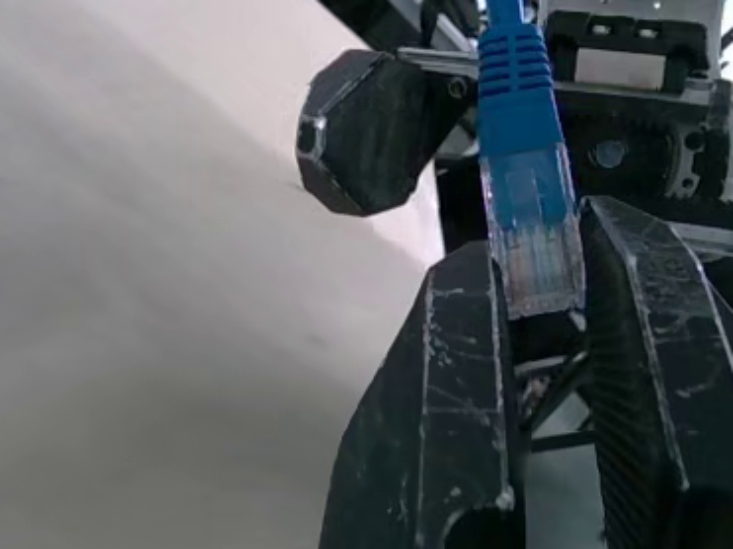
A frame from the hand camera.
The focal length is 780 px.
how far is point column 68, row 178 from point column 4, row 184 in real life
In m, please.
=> 0.023 meters
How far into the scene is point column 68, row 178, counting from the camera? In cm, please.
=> 24.9 centimeters
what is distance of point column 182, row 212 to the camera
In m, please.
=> 0.284 meters
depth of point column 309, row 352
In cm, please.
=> 28.3 centimeters
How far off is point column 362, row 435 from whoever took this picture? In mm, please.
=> 66 millimeters
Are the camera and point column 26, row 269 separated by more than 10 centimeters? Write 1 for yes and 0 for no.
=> 1
